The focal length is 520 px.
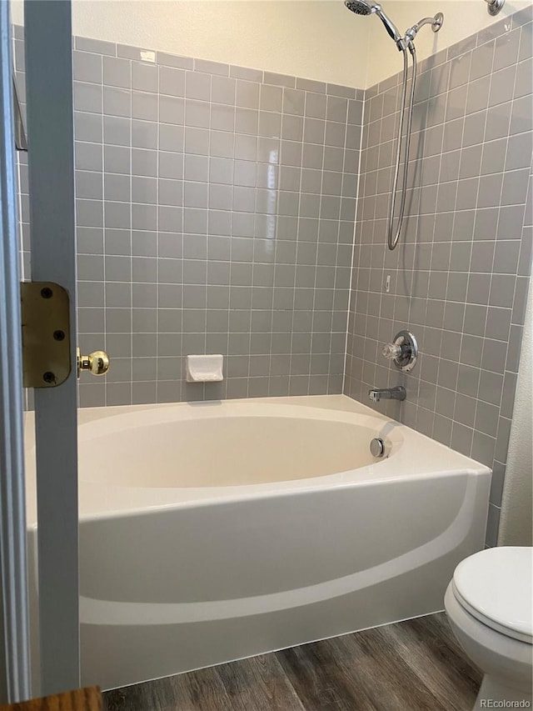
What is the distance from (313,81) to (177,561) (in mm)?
2113

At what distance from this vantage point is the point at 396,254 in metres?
2.29

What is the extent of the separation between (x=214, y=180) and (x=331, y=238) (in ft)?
2.09

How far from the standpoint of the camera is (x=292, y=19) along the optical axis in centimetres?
230

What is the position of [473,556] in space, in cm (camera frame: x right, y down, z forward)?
(54, 53, 137)

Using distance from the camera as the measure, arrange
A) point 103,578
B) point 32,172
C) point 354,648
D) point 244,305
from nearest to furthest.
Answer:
point 32,172
point 103,578
point 354,648
point 244,305

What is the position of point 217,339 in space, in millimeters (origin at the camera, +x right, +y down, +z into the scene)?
(-227, -74, 2434)

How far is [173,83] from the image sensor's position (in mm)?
2174

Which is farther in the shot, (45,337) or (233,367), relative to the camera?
(233,367)

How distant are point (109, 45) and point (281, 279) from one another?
1192 mm

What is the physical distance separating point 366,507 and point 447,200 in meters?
1.19

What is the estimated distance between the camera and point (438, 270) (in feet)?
6.72

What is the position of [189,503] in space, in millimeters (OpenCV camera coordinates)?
(-214, 411, 1446)

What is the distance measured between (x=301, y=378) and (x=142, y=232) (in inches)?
40.9

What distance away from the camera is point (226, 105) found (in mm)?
2270

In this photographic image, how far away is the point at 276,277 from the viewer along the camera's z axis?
8.19ft

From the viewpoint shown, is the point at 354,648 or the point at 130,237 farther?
the point at 130,237

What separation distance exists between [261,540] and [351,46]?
87.5 inches

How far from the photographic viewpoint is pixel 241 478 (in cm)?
235

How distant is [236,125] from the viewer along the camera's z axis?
90.6 inches

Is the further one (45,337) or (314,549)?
(314,549)

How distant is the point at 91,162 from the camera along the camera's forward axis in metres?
2.11

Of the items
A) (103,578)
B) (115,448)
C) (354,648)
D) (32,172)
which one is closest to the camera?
(32,172)
